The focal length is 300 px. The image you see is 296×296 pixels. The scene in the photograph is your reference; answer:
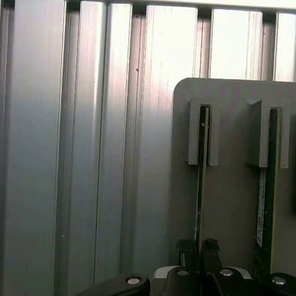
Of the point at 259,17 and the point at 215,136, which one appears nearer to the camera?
the point at 215,136

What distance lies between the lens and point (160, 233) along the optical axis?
0.179m

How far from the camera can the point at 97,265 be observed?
0.604ft

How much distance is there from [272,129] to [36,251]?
0.155m

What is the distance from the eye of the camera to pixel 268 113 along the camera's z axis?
148mm

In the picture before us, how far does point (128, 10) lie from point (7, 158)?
117mm

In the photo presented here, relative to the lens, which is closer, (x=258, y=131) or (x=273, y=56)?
(x=258, y=131)

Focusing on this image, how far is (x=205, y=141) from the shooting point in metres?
0.151

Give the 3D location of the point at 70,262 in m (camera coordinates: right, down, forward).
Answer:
(-0.047, 0.070, 0.186)

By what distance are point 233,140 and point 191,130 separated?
3.2cm

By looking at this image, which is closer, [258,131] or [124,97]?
[258,131]

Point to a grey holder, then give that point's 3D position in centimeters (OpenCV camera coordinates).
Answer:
(233, 214), at (5.0, 3.9, 17.0)

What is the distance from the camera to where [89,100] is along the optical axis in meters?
0.186

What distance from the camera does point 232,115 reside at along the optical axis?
0.559ft

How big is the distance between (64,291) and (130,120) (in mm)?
112

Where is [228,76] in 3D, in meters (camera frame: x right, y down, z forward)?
(0.049, -0.043, 0.176)

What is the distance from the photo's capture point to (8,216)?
18.9cm

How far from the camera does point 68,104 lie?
188 mm
